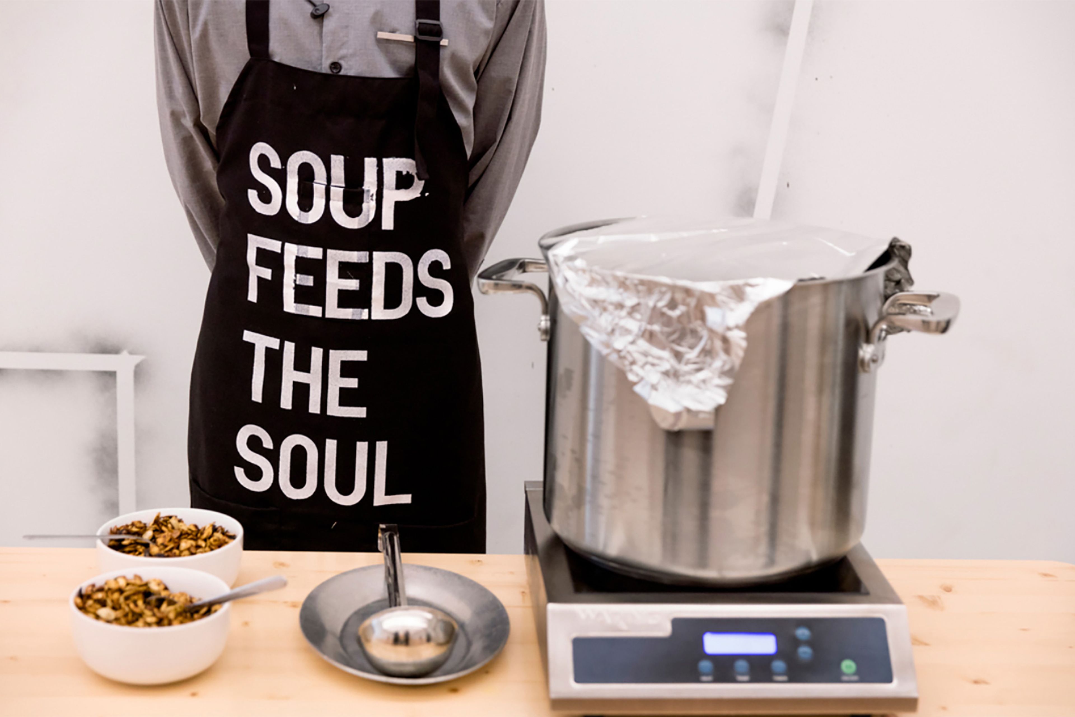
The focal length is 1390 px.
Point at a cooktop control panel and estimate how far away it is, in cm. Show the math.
Pixel: (742, 651)
Edges: (574, 658), (888, 649)
Apparent size = sqrt((888 - 574)^2 + (658 - 649)^2) = 314 px
Actual size: about 28.8 cm
Distance = focal length * actual size / apparent size = 1390 * 28.8 / 314 = 127.5 cm
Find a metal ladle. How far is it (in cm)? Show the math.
Pixel: (404, 624)
Edges: (382, 526), (416, 676)
Apparent size = sqrt((416 - 382)^2 + (676 - 526)^2) = 154 px
Actual size: about 14.5 cm
Distance = focal length * actual size / apparent size = 1390 * 14.5 / 154 = 130.9 cm
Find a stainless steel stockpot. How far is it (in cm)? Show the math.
Pixel: (746, 451)
Edges: (546, 492), (949, 325)
Apparent size = sqrt((949 - 546)^2 + (492 - 325)^2) = 436 px
Actual size: about 40.2 cm
Distance = focal length * actual size / apparent size = 1390 * 40.2 / 436 = 128.2 cm
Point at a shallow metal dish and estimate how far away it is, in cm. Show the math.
Pixel: (422, 588)
Edges: (299, 614), (510, 623)
Apparent size = sqrt((510 - 299)^2 + (623 - 614)^2) = 211 px
Actual size: about 21.4 cm
Distance = focal length * actual size / apparent size = 1390 * 21.4 / 211 = 141.0 cm
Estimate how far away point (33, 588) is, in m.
1.46
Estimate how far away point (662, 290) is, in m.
1.23
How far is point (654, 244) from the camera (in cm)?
136.6
